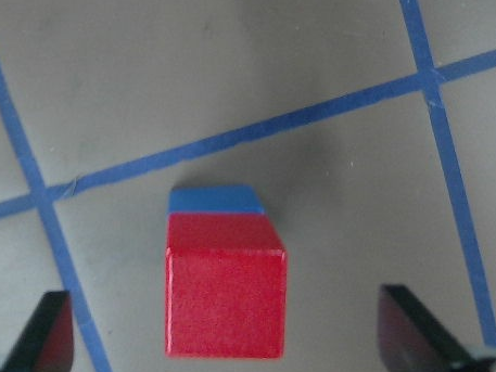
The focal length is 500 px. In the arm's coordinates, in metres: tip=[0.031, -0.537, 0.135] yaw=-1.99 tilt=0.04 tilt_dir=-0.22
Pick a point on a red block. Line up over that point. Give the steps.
Red block: pixel (224, 257)
Going straight down, the gripper lands at: (216, 260)
Offset right in the picture ≈ 0.003 m
Offset up in the picture ≈ 0.000 m
Picture right, in the arm's axes = (cos(yaw), sin(yaw)) = (cos(-1.99), sin(-1.99)) = (-0.407, -0.913)
Picture up, in the arm's axes = (-sin(yaw), cos(yaw)) = (0.913, -0.407)
Move = offset right × picture right + offset up × picture up = 0.003 × (-0.407, -0.913) + 0.000 × (0.913, -0.407) = (-0.001, -0.003) m
New position = tip + move = (0.031, -0.537) + (-0.001, -0.003) = (0.030, -0.540) m
Length of the move = √((-0.001)² + (-0.003)²) = 0.003 m
Lined up to begin with (within 0.02 m)? 0.003 < 0.02, so yes
